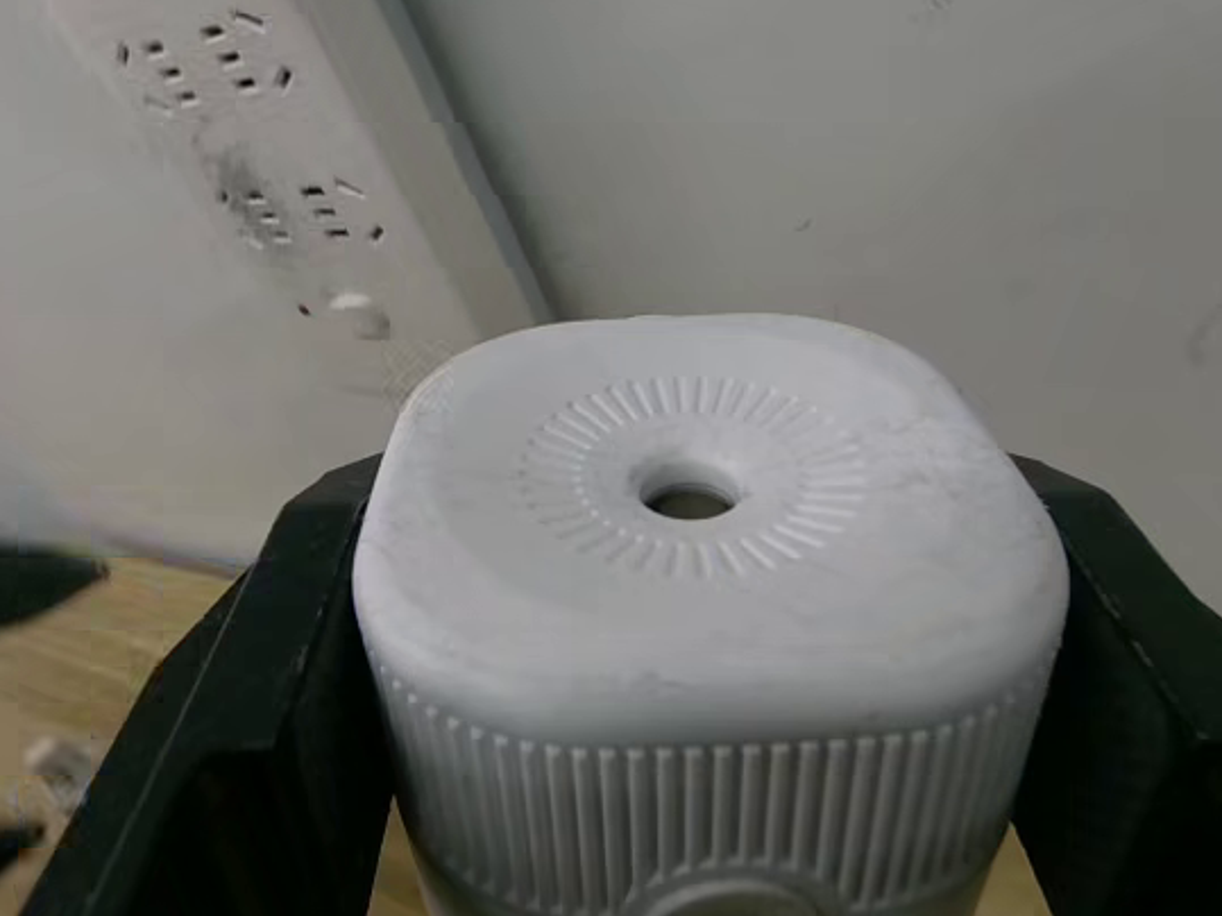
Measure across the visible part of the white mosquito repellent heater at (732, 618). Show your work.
Real size: about 5.0 cm
Edges: (359, 618), (1062, 618)
Size in the image = 1062 - 359 = 703 px
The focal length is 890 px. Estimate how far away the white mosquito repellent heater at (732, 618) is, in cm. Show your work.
Depth = focal length * real size / size in the image = 890 * 5.0 / 703 = 6.3 cm
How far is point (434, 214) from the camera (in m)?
0.242
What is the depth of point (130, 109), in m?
0.249
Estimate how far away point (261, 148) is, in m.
0.240
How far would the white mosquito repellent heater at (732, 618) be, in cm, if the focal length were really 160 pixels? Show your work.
Depth = focal length * real size / size in the image = 160 * 5.0 / 703 = 1.1 cm
